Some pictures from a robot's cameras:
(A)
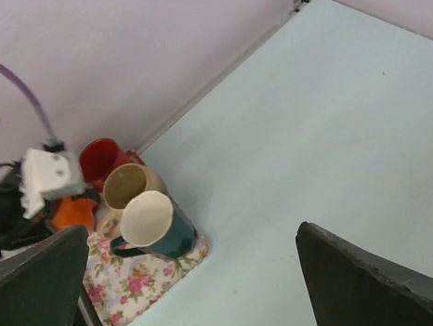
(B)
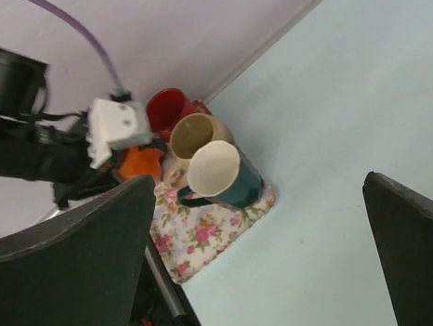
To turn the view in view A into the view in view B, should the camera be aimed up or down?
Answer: down
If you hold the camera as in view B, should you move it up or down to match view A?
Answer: up
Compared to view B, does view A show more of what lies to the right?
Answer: yes
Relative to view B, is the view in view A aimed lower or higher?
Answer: higher
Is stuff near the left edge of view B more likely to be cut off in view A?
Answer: yes
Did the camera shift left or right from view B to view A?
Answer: right
